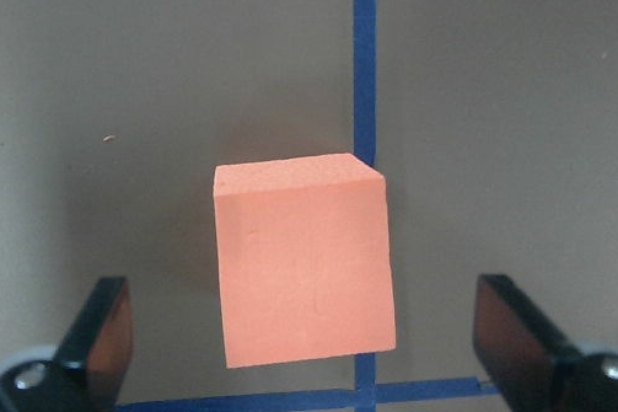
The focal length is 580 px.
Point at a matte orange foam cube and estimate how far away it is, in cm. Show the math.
Position in the image: (302, 221)
Endpoints: (219, 265), (388, 253)
Apparent size = √((388 - 219)² + (265 - 253)²) = 169 px
True size ≈ 5.8 cm
Depth = focal length × true size / apparent size = 580 × 5.8 / 169 = 19.9 cm
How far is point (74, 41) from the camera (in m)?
0.241
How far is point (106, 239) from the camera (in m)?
0.253
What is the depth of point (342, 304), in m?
0.199
